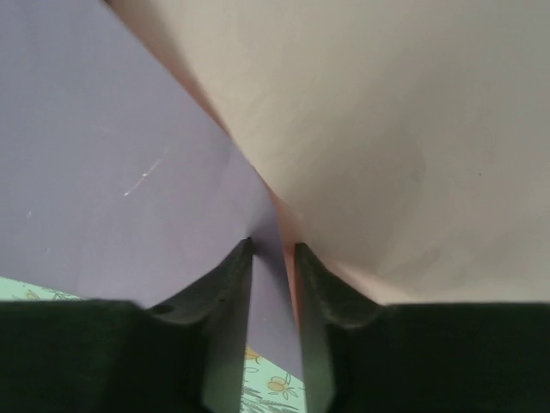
which is nearer, pixel (196, 274) or the paper at pixel (129, 129)
1: pixel (196, 274) 2: the paper at pixel (129, 129)
2
Say the depth of pixel (306, 281).
1: 2 inches 2: 4 inches
2
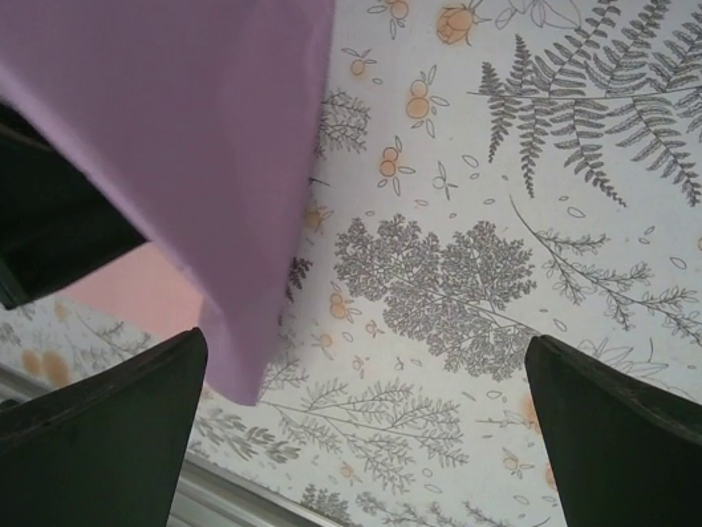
which is nearer, pixel (512, 108) or pixel (145, 436)
1: pixel (145, 436) 2: pixel (512, 108)
1
Say the depth of pixel (297, 207).
1: 23 inches 2: 12 inches
2
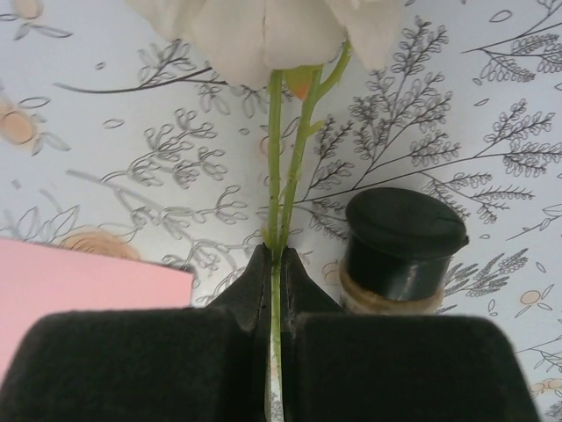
which is nearer, the stray flower at pixel (262, 31) or pixel (406, 122)
1: pixel (406, 122) 2: the stray flower at pixel (262, 31)
2
Say the depth of pixel (401, 269).
1: 2 inches 2: 4 inches
2
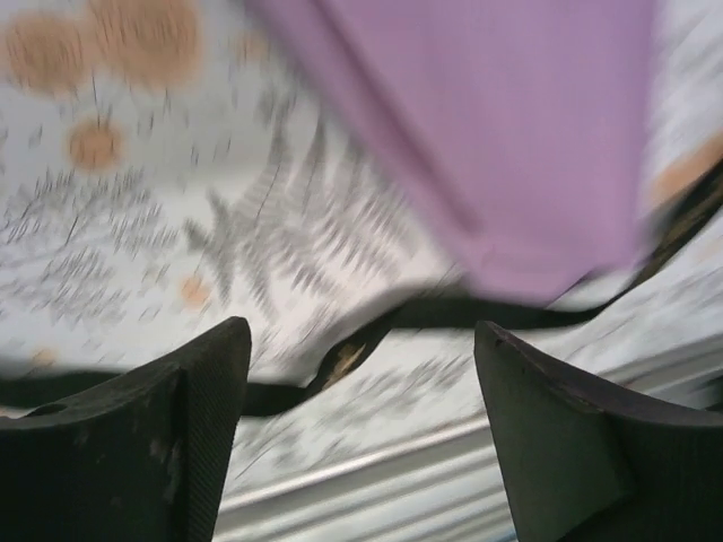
which is nearer, pixel (272, 177) or the ribbon at pixel (452, 313)
1: the ribbon at pixel (452, 313) 2: pixel (272, 177)
2
Say the depth of pixel (220, 363).
1: 10 inches 2: 5 inches
2
